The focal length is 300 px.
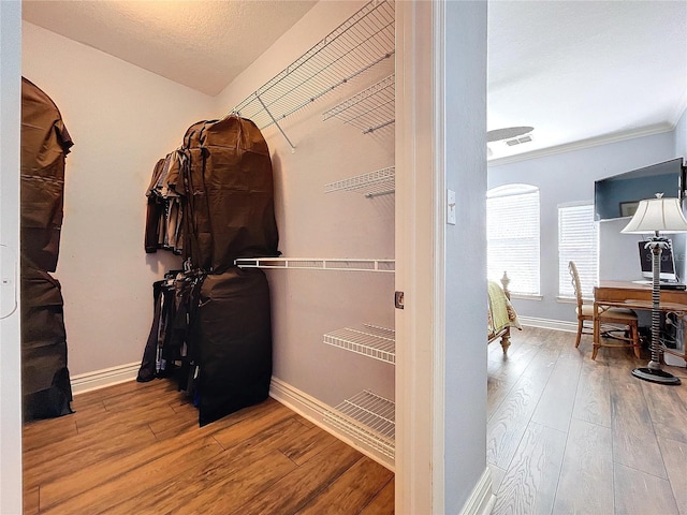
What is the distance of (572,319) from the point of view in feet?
12.6

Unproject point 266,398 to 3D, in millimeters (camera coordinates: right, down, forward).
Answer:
(-494, 908, 1931)

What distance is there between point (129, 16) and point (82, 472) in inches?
93.4

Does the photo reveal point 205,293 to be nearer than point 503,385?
Yes

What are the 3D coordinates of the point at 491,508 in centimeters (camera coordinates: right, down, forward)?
(56, 96, 115)

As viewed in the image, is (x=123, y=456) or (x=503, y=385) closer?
(x=123, y=456)

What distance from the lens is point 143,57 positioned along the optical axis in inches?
82.7

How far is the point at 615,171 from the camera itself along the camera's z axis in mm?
3510

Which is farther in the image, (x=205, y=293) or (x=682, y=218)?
(x=682, y=218)

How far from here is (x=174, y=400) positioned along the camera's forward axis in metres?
1.91

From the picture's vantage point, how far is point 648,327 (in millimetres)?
3248

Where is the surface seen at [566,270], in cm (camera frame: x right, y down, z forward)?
(290, 17, 391)

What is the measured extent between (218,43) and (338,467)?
251 cm

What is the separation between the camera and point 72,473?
1.30 m

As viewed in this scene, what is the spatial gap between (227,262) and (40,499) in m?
1.19

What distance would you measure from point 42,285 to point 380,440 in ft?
6.23

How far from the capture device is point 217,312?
1.66 meters

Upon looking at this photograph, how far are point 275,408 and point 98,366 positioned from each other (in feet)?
4.34

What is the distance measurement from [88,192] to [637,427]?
366cm

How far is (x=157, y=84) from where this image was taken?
7.57ft

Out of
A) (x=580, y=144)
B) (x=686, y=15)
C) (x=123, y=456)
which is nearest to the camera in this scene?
(x=123, y=456)

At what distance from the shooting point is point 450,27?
0.92 meters

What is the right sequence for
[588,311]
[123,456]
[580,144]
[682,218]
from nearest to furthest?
1. [123,456]
2. [682,218]
3. [588,311]
4. [580,144]
